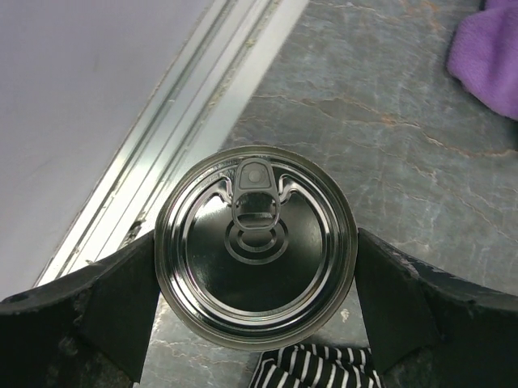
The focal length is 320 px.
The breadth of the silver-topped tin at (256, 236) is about 8.0 centimetres.
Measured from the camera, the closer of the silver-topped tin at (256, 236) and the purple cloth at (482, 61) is the silver-topped tin.
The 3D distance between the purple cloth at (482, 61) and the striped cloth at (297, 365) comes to 25.5 centimetres.
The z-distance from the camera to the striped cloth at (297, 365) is 21.6 centimetres.
